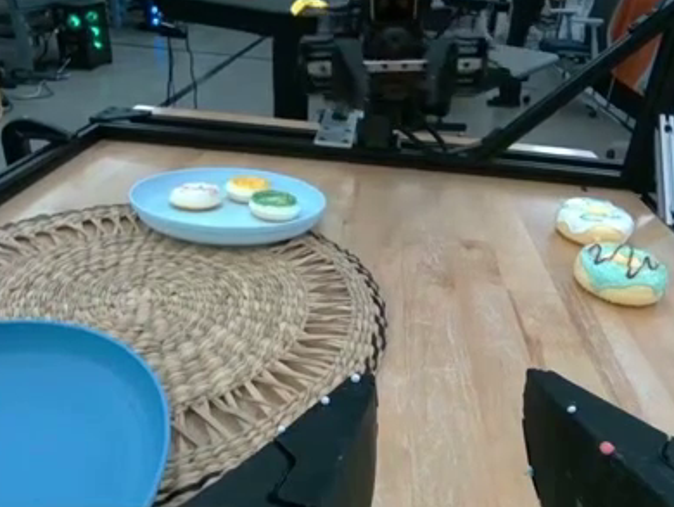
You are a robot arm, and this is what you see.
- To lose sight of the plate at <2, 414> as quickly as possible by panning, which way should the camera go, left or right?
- Right
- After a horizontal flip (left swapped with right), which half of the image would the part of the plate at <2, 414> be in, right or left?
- Right
